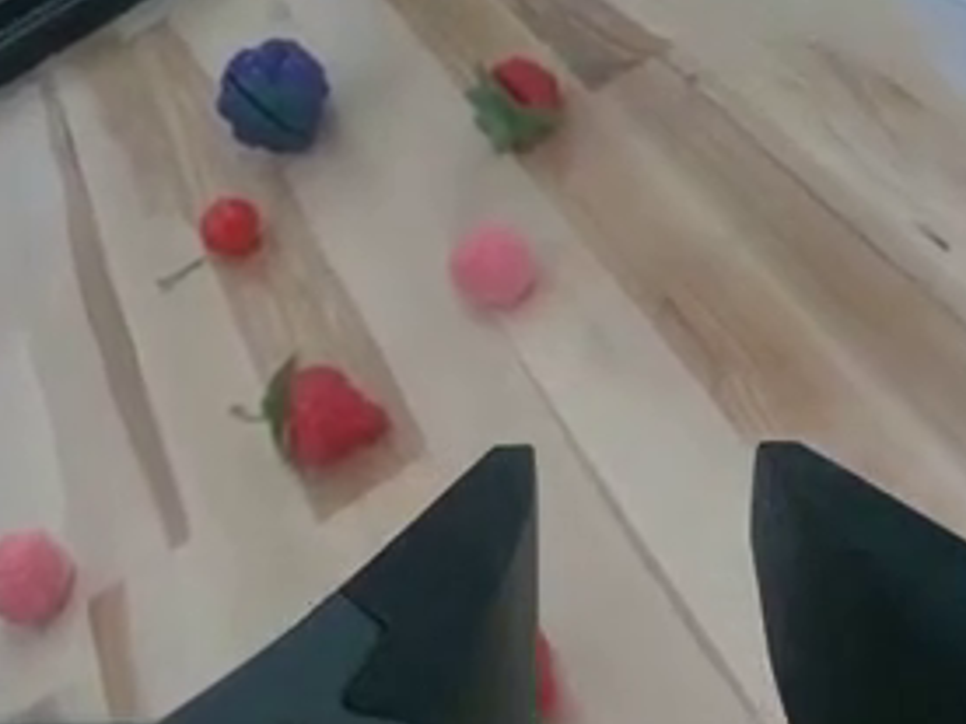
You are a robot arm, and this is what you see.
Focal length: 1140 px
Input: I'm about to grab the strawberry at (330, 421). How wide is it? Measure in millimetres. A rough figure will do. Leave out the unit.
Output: 39
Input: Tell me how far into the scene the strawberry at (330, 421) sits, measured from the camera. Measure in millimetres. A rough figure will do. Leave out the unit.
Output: 394
